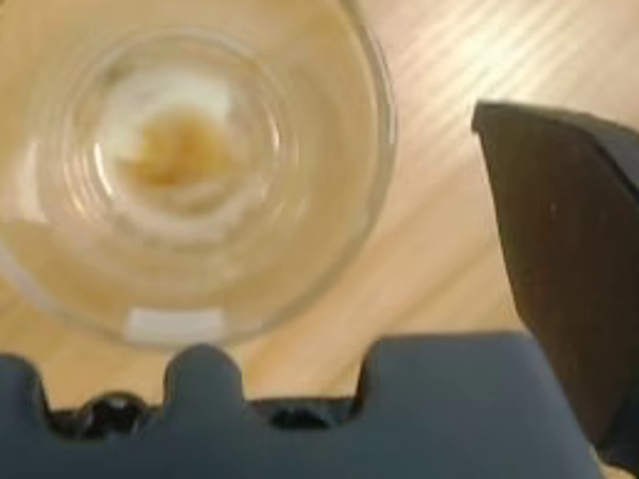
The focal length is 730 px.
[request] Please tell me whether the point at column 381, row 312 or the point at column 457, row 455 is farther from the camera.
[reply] the point at column 381, row 312
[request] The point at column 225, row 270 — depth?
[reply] 7.8in
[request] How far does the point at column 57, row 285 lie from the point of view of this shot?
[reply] 7.5in
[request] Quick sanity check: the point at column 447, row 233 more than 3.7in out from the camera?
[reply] yep
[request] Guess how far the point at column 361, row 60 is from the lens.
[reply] 7.8in
